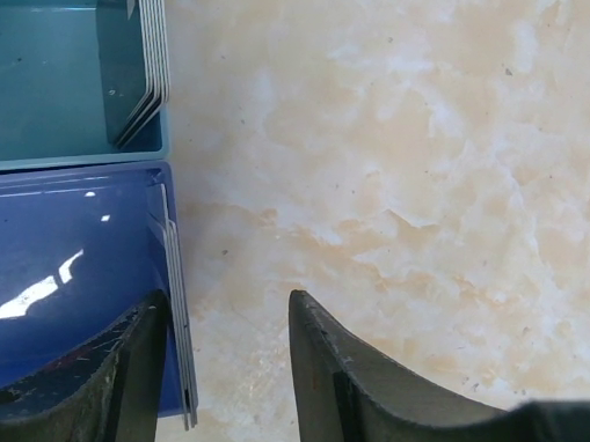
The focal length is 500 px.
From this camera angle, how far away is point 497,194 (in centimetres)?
25.7

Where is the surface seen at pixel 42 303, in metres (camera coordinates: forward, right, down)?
(0.191, -0.102, 0.033)

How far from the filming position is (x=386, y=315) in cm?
24.1

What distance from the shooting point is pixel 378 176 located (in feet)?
0.781

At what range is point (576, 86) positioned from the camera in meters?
0.270

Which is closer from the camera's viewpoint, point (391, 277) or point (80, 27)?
point (80, 27)

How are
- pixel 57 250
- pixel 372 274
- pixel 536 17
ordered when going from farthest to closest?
pixel 536 17, pixel 372 274, pixel 57 250

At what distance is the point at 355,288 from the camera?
0.236m

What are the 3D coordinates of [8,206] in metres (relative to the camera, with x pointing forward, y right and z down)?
(0.186, -0.113, -0.006)

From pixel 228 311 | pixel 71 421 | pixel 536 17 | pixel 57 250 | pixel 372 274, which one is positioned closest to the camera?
pixel 71 421

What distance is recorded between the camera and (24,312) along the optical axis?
0.189 m

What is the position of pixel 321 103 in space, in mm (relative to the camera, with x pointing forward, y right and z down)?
(229, 11, -53)

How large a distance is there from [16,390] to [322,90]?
18.7 cm

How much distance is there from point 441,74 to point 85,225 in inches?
6.95

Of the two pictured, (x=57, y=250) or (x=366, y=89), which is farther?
(x=366, y=89)

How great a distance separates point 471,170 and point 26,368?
219mm

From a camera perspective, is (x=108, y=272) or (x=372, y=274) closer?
(x=108, y=272)

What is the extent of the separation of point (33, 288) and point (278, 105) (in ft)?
0.423

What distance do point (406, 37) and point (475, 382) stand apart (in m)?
0.170

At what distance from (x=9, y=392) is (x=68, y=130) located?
146mm

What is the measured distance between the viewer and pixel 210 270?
215 millimetres

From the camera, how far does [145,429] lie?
3.95 inches

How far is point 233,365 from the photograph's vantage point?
0.219m
